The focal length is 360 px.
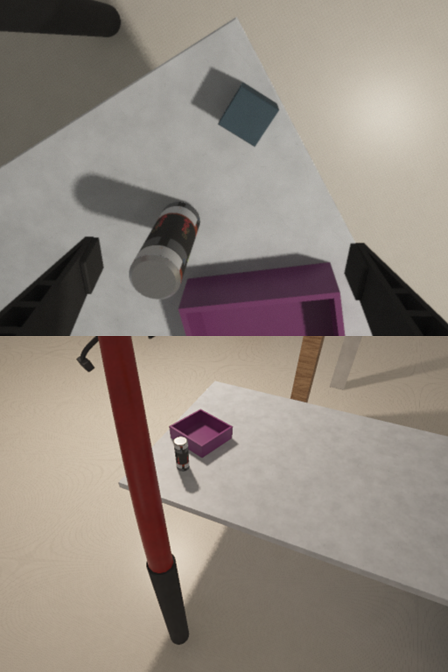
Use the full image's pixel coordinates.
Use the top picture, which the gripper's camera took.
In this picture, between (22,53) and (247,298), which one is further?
(22,53)

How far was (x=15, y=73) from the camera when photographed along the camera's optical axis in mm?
1104

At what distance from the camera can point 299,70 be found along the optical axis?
40.36 inches

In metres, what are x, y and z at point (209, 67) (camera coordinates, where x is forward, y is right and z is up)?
(0.411, -0.017, 0.116)

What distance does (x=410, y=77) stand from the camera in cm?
100.4

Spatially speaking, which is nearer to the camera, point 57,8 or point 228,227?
point 228,227

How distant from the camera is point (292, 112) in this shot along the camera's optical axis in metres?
1.065

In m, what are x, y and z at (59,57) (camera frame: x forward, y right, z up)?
(1.077, -0.493, 0.330)

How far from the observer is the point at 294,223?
465 mm

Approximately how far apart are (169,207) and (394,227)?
37.38 inches

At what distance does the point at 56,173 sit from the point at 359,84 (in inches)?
33.77

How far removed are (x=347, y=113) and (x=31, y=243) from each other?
879mm

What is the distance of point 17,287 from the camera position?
0.542 m

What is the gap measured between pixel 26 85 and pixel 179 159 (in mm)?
902

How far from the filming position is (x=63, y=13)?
727 mm

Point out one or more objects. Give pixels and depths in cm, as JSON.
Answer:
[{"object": "can", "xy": [165, 252], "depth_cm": 35.3}, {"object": "cube", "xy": [249, 114], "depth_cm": 37.6}, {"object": "bin", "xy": [266, 330], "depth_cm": 52.1}]

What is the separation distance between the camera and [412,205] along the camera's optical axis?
1.124m

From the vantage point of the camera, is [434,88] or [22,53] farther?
[22,53]
